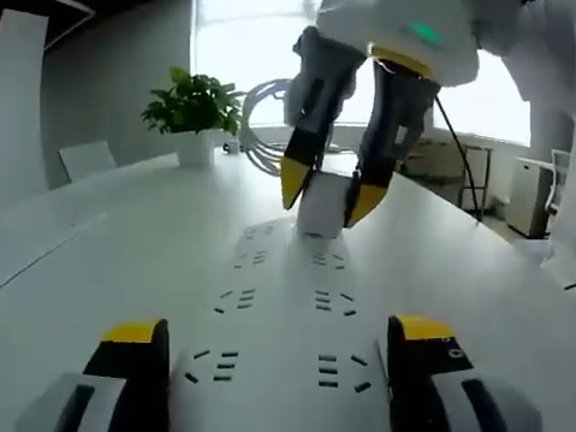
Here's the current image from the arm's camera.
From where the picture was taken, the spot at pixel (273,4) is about 72.8 inches away.
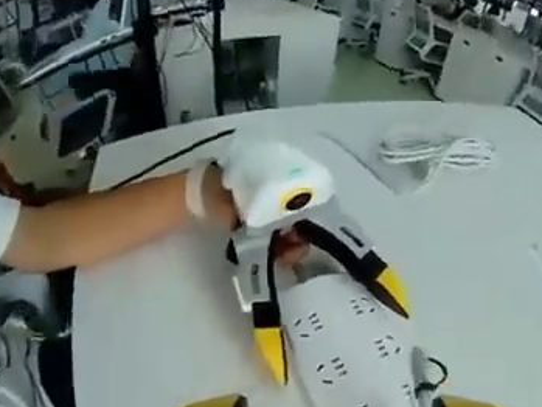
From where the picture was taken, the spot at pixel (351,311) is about 10.6 inches away.
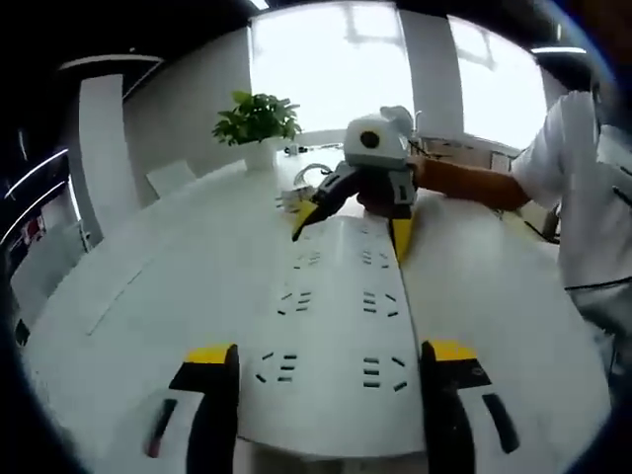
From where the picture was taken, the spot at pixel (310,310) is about 4.7 inches away.
